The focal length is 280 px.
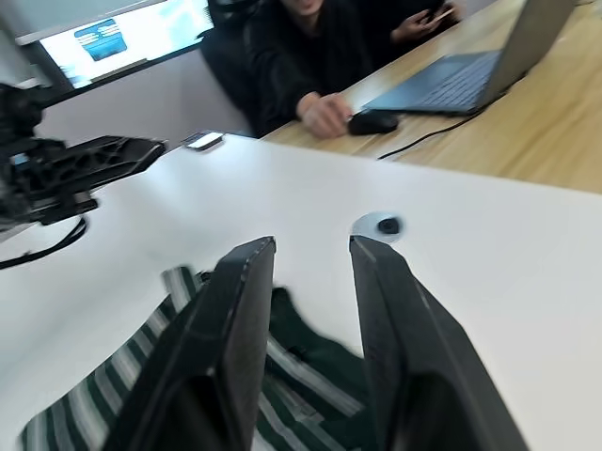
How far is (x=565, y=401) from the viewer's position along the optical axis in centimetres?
16.4

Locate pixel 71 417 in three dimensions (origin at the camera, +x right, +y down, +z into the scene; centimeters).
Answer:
(-20.7, 16.0, 25.0)

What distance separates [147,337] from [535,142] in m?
0.538

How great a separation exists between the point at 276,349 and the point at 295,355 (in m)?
0.019

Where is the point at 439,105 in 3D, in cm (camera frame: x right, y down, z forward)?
(25.8, -25.3, 54.9)

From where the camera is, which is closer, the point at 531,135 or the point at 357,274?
the point at 357,274

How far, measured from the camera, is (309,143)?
643 mm

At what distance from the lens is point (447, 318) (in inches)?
2.41

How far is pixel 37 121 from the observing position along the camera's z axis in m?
0.212

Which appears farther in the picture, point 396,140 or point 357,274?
point 396,140

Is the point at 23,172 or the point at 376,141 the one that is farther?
the point at 376,141

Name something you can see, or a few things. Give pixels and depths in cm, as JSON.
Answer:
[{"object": "shirt", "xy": [314, 362], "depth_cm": 21.8}]

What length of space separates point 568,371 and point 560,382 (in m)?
0.010

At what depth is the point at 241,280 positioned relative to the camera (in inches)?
2.62

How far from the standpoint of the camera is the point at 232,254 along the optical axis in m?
0.078

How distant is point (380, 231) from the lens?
326 millimetres

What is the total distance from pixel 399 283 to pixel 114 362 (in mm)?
329

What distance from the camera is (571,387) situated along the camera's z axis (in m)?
0.168
